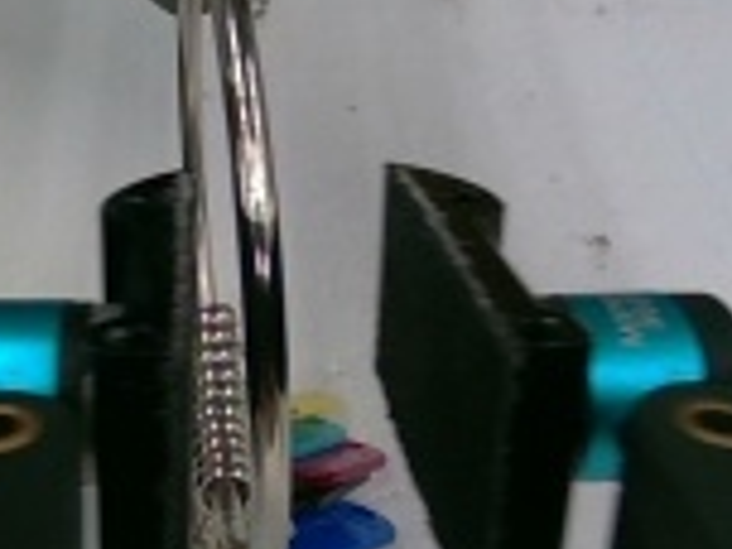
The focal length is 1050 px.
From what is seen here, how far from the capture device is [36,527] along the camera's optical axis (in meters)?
0.061

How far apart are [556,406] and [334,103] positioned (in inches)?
10.61

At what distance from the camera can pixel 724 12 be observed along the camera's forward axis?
0.392 meters

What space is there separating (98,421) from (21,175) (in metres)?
0.249

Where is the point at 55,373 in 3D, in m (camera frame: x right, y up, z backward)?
(-0.025, -0.008, -0.083)

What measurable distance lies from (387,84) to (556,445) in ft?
0.916

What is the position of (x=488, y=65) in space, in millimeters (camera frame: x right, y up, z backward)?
(40, 71, -363)

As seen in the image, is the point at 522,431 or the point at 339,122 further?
the point at 339,122

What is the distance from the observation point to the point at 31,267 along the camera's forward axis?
287 mm

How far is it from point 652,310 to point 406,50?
28.6 cm

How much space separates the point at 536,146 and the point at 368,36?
7.5 centimetres

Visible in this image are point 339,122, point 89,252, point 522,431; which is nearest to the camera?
point 522,431

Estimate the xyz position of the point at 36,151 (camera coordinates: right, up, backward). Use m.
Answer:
(-0.104, 0.039, -0.318)

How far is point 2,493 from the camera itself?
6.3 centimetres

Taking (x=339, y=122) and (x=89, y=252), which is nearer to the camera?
(x=89, y=252)

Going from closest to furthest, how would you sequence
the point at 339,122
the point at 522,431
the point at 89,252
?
1. the point at 522,431
2. the point at 89,252
3. the point at 339,122

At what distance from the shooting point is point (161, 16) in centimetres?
37.1

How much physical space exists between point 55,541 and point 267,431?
3.7 cm

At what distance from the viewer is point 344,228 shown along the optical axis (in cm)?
30.6

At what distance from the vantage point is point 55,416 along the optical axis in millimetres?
71

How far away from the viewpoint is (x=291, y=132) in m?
0.332

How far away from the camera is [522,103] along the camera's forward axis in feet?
1.146
